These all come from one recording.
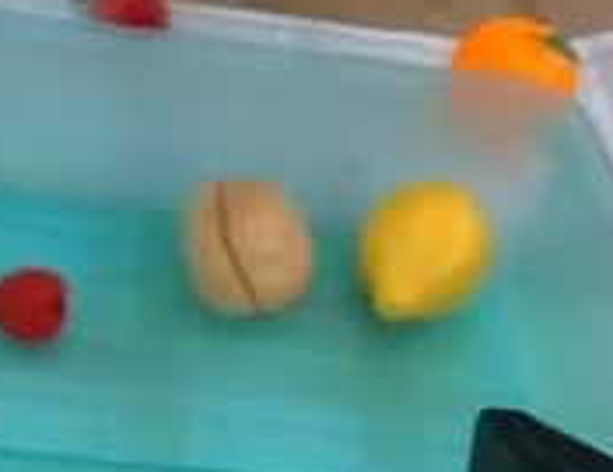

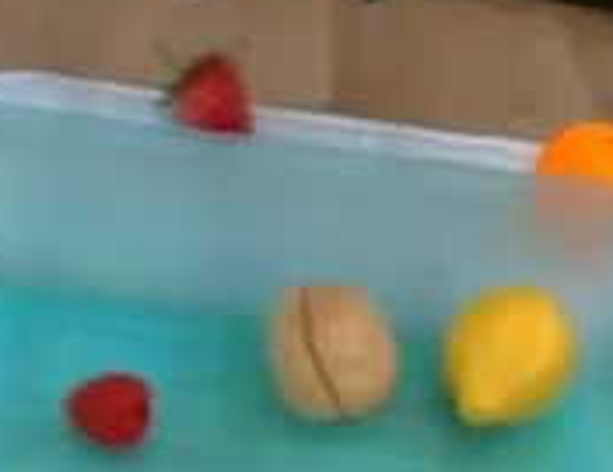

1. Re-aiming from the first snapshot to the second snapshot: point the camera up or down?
Up
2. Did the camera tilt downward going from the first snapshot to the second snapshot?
No
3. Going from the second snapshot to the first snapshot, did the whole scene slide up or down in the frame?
Up
